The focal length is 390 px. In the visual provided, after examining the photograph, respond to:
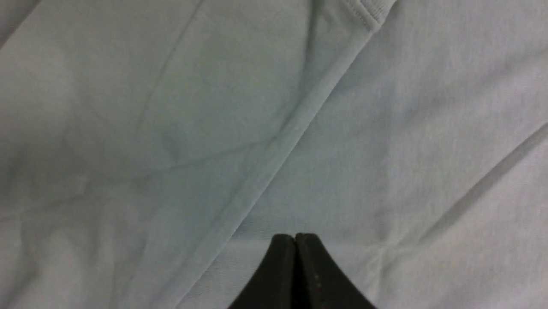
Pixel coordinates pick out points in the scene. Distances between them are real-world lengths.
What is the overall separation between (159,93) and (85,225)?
9.3cm

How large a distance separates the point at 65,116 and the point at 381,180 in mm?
175

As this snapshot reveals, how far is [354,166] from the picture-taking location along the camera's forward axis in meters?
0.207

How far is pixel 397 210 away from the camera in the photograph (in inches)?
8.34

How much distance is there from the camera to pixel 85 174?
0.221m

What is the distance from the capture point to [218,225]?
22.3cm

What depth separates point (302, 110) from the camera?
20.1 cm

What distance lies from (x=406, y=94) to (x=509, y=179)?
0.071m

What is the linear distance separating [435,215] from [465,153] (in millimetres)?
37

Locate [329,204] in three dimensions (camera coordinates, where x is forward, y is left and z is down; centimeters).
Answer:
(21.4, -2.6, 2.4)

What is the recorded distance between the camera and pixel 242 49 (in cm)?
19.6

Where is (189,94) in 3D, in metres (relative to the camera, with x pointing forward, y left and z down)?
(0.204, 0.049, -0.035)

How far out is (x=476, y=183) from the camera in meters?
0.204

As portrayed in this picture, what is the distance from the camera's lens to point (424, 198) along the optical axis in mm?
209

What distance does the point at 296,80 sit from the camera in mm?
198

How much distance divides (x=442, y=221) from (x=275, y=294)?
15.7 centimetres

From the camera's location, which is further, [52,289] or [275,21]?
[52,289]

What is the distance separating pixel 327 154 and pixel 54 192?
15.8 cm

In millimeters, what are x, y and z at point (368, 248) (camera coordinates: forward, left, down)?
(219, -49, 49)
